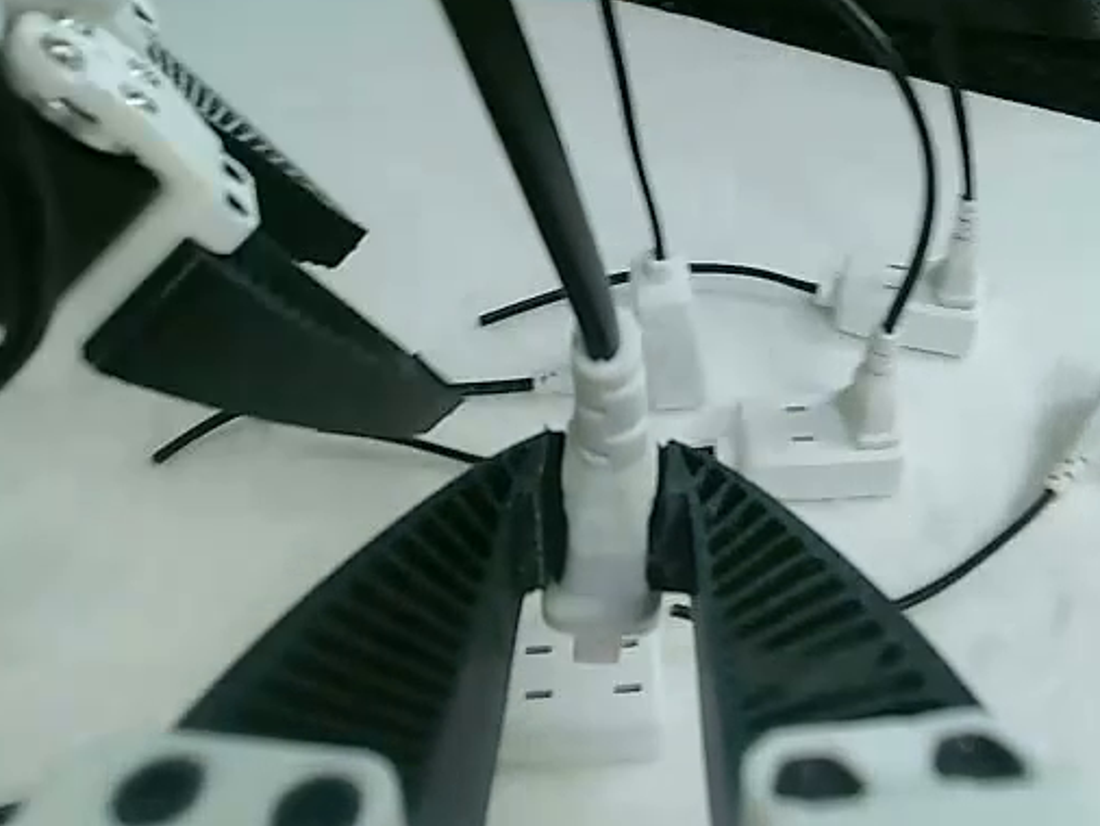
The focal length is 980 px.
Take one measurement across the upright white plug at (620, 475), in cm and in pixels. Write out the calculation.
True span ≈ 1.2 cm
Edges: (561, 474), (654, 477)
Apparent span = √((654 - 561)² + (477 - 474)²) = 93 px
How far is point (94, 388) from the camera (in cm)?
34.6
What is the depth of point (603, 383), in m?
0.11
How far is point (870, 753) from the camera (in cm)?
7.5
